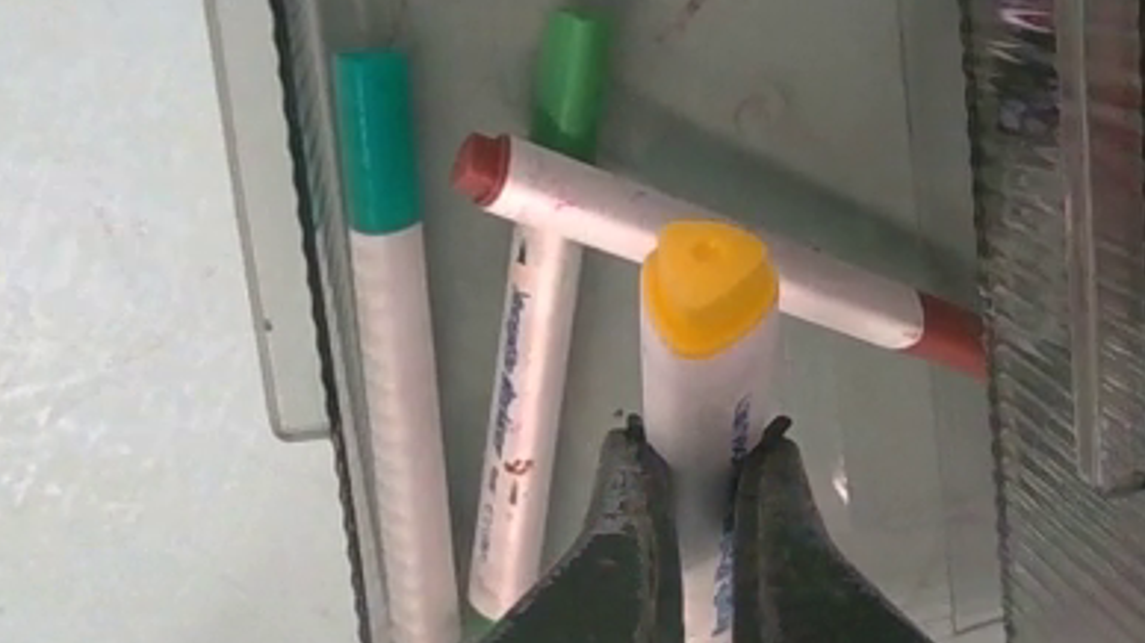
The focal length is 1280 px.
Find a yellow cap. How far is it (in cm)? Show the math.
Pixel: (709, 275)
Endpoints: (641, 289), (777, 289)
Size in pixels = 777 - 641 = 136 px
Real size ≈ 1.2 cm
Depth = focal length × real size / size in pixels = 1280 × 1.2 / 136 = 11.3 cm
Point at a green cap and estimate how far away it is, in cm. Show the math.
Pixel: (370, 75)
Endpoints: (369, 53), (386, 232)
Size in pixels = √((386 - 369)² + (232 - 53)²) = 180 px
Real size ≈ 3.0 cm
Depth = focal length × real size / size in pixels = 1280 × 3.0 / 180 = 21.3 cm
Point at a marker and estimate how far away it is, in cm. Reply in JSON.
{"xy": [535, 187], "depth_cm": 20.8}
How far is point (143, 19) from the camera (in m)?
0.216
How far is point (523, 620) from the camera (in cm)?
9.0
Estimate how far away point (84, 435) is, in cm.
23.4
